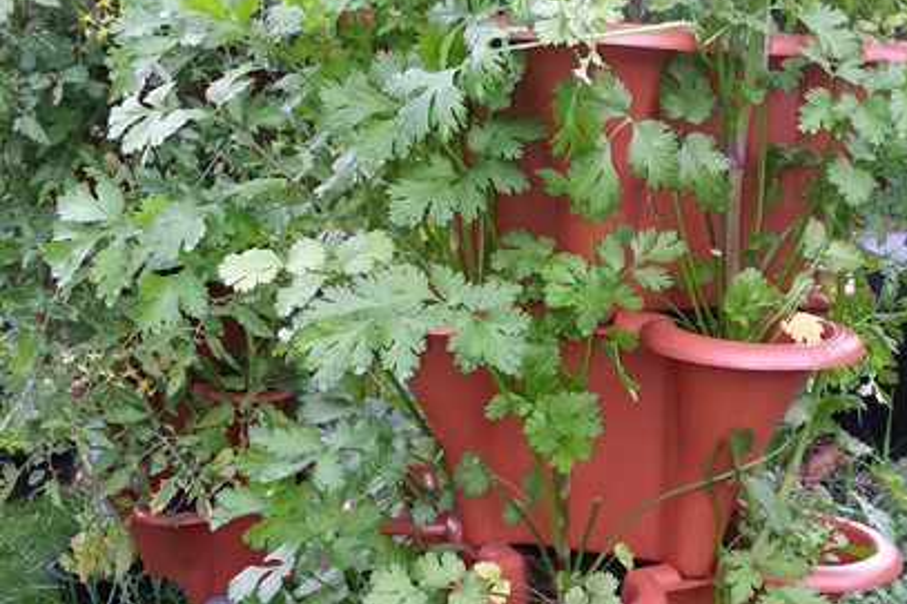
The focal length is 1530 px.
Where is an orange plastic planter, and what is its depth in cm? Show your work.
Location: (640, 437)
Edges: (453, 460), (863, 353)
Span in the image = sqrt((863 - 453)^2 + (460 - 353)^2) = 424 px
True span ≈ 30.2 cm
Depth = focal length * true span / span in the image = 1530 * 30.2 / 424 = 109.0 cm
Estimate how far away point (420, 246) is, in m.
1.109
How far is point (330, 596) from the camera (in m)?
1.275
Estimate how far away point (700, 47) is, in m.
0.997
